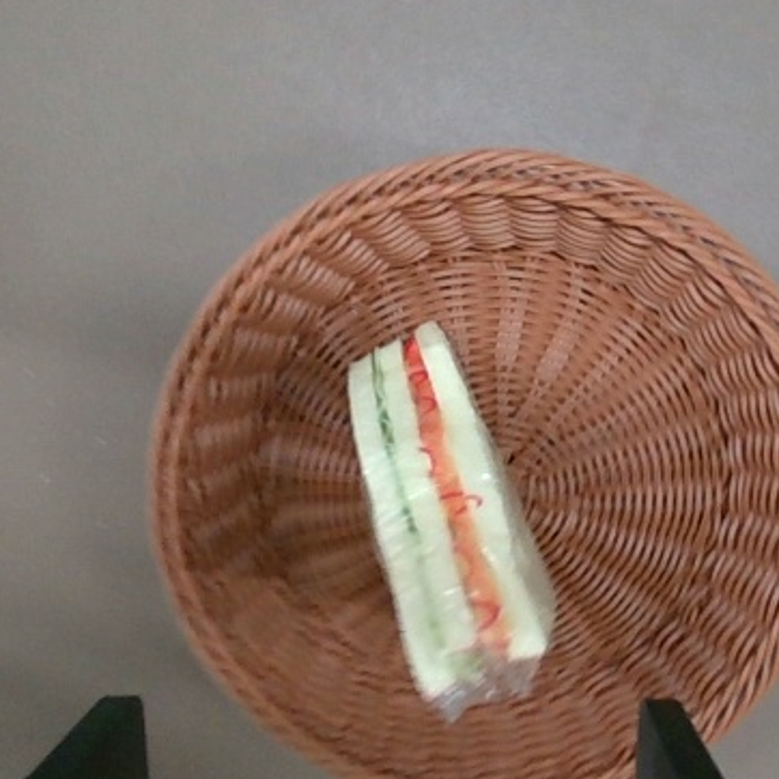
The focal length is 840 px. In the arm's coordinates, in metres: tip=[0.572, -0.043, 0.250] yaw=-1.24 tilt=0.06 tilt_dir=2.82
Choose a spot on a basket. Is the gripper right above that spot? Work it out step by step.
Basket: pixel (648, 379)
Spot straight below the gripper: (439, 499)
Error right in the picture ≈ 0.091 m
Error up in the picture ≈ 0.033 m
Picture right, in the arm's axes = (cos(yaw), sin(yaw)) = (cos(-1.24), sin(-1.24)) = (0.325, -0.946)
Picture up, in the arm's axes = (-sin(yaw), cos(yaw)) = (0.946, 0.325)
Move = error right * picture right + error up * picture up = 0.091 * (0.325, -0.946) + 0.033 * (0.946, 0.325) = (0.061, -0.075) m
New position = tip + move = (0.572, -0.043) + (0.061, -0.075) = (0.633, -0.118) m
Length of the move = sqrt(0.061^2 + (-0.075)^2) = 0.097 m
Lined up (within 0.02 m)? 0.097 >= 0.02, so no
